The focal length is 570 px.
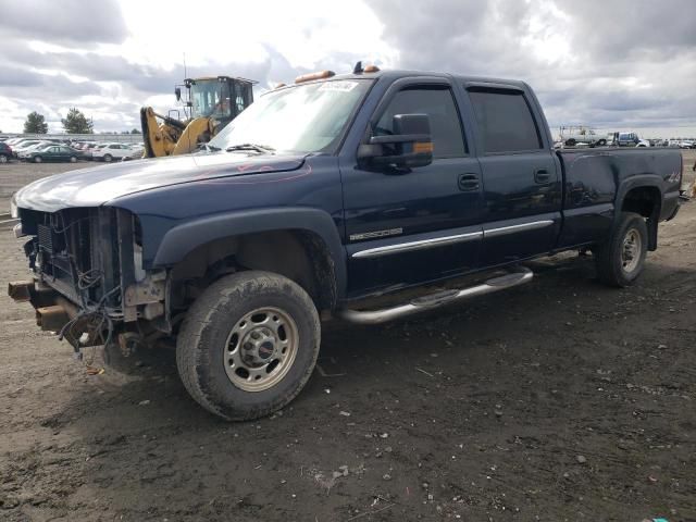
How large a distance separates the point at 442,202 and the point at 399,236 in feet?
1.47

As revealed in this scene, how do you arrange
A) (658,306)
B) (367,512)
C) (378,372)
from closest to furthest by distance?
(367,512), (378,372), (658,306)

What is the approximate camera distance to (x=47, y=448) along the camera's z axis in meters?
3.10

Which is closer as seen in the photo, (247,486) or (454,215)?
(247,486)

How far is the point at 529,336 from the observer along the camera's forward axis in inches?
191

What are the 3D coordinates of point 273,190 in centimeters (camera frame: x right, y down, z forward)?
(-44, -41, 333)

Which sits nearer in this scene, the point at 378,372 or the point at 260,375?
the point at 260,375

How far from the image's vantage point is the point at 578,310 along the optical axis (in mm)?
5539

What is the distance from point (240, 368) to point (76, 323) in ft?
3.11

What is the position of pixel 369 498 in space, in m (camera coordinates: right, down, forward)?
(0.10, 1.11, 2.67)

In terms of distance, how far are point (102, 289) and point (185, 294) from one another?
20.4 inches

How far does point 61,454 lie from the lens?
3047 millimetres

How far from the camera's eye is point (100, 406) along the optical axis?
3.60 metres

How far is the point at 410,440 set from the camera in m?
3.16

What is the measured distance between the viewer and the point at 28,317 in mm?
5281

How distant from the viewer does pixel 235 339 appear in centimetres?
336

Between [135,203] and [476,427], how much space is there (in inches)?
88.8

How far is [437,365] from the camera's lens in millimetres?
4238

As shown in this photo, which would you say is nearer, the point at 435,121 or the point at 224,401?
the point at 224,401

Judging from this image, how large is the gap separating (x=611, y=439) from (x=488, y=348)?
1.49 m

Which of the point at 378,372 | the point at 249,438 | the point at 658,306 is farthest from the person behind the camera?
the point at 658,306

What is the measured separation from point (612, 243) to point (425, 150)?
122 inches

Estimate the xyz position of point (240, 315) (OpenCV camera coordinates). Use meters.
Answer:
(-0.61, 0.31, 3.24)
